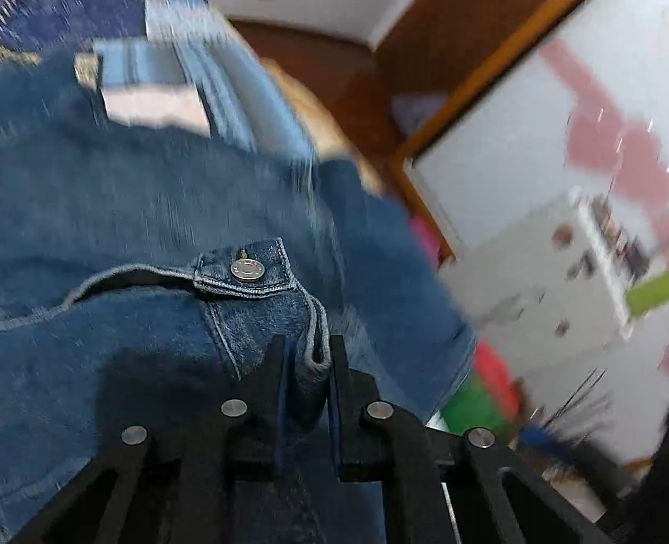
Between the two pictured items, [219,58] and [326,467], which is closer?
[326,467]

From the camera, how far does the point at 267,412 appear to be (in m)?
0.08

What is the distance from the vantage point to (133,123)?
0.20 metres

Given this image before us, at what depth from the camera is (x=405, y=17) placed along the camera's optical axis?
1509 mm

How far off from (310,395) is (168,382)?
0.224 ft

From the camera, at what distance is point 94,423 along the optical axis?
9.9 cm

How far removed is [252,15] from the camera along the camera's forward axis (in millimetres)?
1230

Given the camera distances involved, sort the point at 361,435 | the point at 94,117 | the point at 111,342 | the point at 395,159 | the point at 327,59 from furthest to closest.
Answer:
the point at 327,59
the point at 395,159
the point at 94,117
the point at 111,342
the point at 361,435

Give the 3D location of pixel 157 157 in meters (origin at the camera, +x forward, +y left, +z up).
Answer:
(0.193, 0.121, 0.080)

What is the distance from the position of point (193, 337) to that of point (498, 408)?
0.912 ft

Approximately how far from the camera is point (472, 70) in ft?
4.49

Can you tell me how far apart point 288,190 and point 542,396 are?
3.170ft

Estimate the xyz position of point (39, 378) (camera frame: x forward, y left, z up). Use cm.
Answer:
(9.5, 12.9, -4.9)

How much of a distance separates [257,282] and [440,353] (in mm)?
160

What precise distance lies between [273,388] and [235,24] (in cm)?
173.3

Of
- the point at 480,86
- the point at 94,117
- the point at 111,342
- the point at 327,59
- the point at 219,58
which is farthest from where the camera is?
the point at 327,59

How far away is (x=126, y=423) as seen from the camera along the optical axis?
10.6 cm

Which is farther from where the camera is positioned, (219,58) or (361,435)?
(219,58)

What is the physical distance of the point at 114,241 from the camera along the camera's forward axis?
0.509 feet

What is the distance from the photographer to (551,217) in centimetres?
60.1

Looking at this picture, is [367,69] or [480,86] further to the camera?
[367,69]

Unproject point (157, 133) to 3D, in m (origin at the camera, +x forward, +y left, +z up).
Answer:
(0.200, 0.129, 0.102)

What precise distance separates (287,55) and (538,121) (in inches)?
46.71
